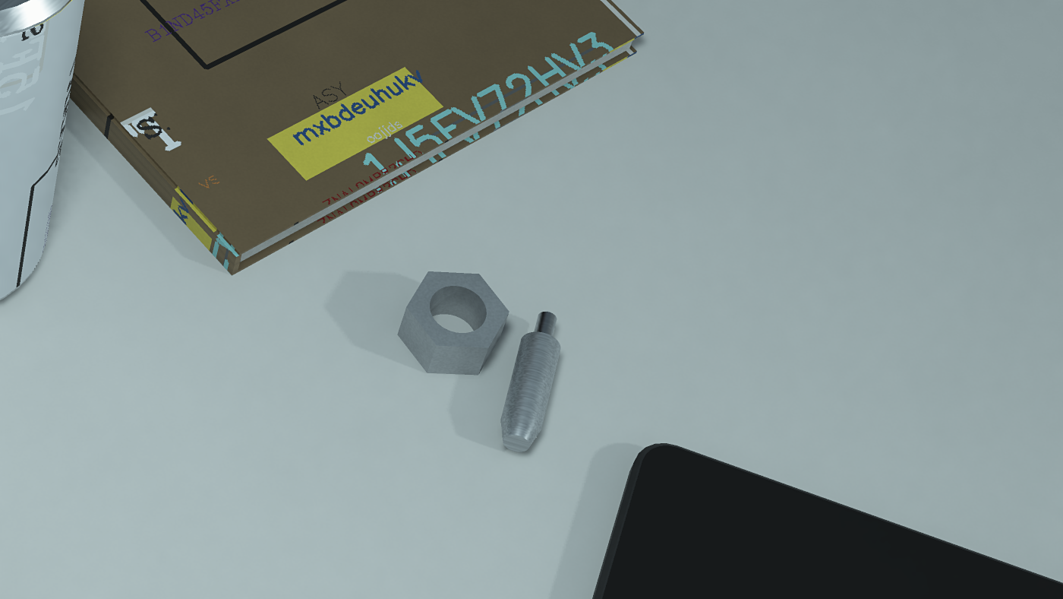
**Please verify whether the lens is less than 500 mm from the plug near column 531, row 385. Answer in JSON.**
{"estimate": false}

**Please verify whether the lens is less than 1800 mm from the nut near column 462, row 304. Answer in JSON.**
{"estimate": true}

**Please verify whether the lens is less than 2000 mm from the spot at column 979, row 23. Answer in JSON.**
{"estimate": true}

